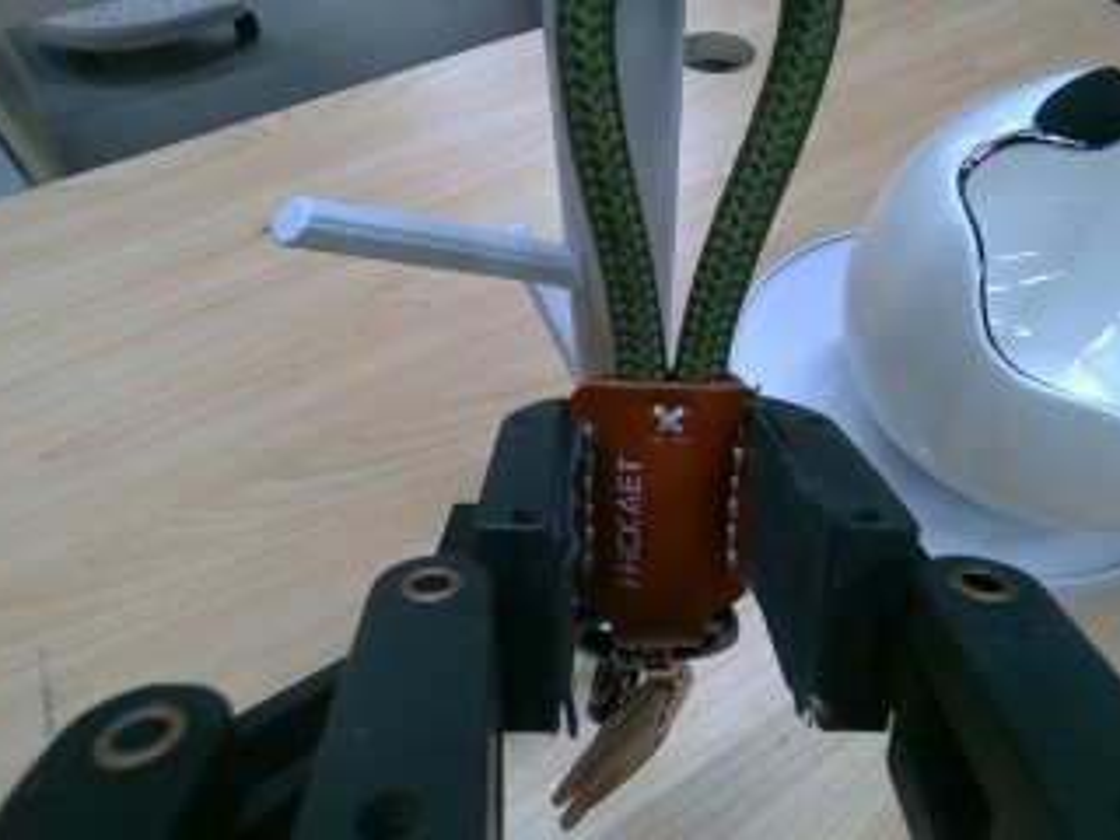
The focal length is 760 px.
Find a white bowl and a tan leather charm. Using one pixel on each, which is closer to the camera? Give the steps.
White bowl: at (1086, 309), depth ≈ 25.8 cm
Tan leather charm: at (663, 463), depth ≈ 9.7 cm
Depths: 9.7 < 25.8
Closer: tan leather charm
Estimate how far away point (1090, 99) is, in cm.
19.5
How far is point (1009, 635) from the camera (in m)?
0.064
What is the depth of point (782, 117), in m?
0.092
